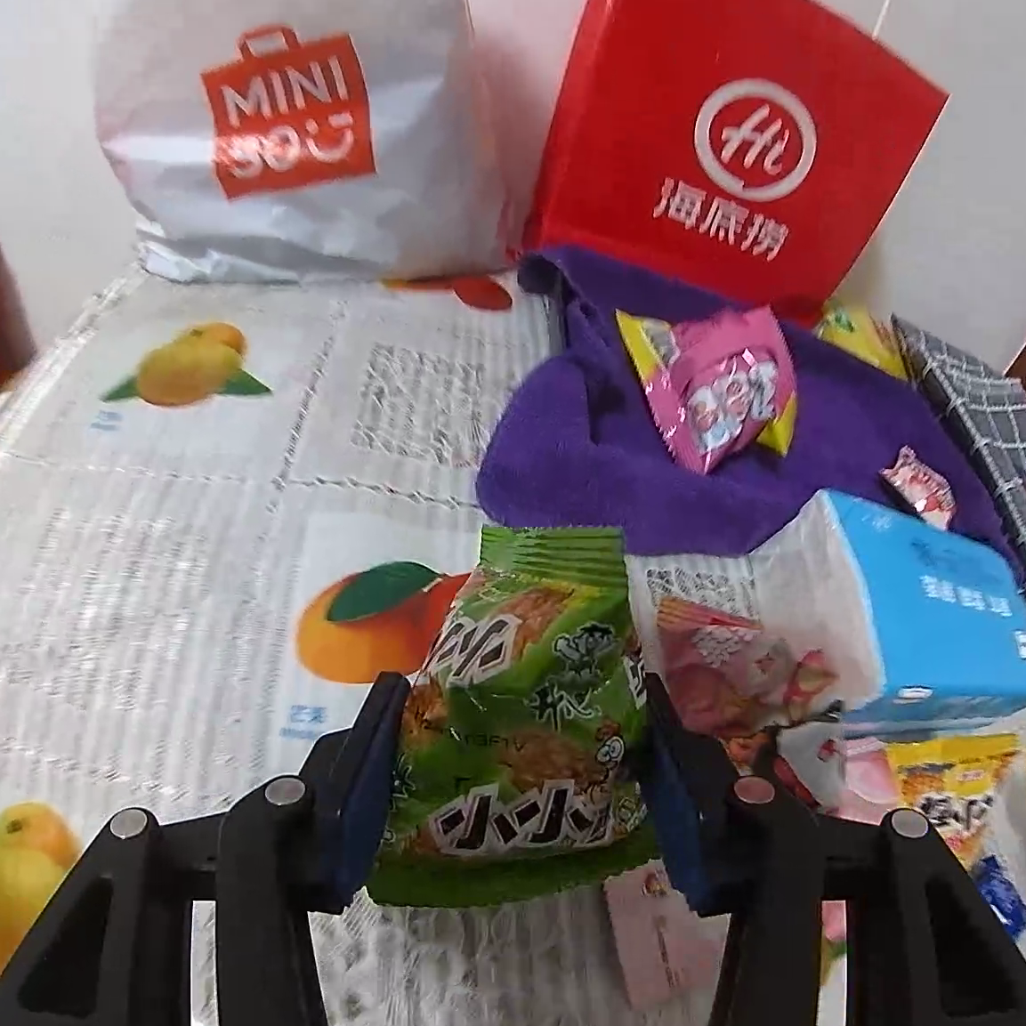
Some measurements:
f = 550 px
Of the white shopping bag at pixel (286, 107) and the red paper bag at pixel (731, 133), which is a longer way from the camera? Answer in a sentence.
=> The more distant is the red paper bag.
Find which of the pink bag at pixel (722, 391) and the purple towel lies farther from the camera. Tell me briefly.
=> Probably the pink bag.
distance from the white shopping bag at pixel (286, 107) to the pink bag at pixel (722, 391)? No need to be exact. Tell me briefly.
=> Around 11 inches.
